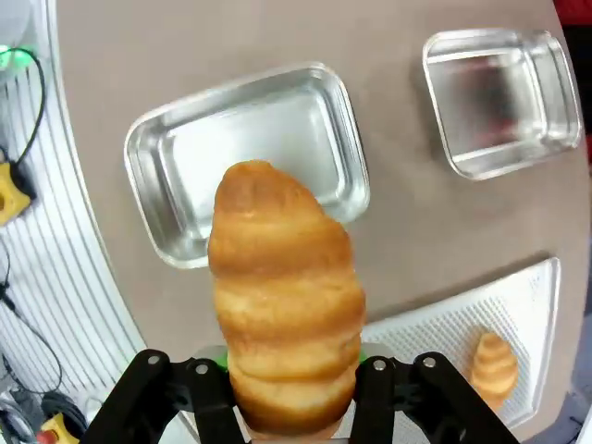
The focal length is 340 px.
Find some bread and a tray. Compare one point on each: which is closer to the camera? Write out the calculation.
Bread: at (290, 309), depth ~ 9.1 cm
Tray: at (500, 83), depth ~ 29.1 cm
Comparison: 9.1 < 29.1
Closer: bread
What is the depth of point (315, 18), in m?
0.28
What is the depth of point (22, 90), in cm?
38.9
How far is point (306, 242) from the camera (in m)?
0.09
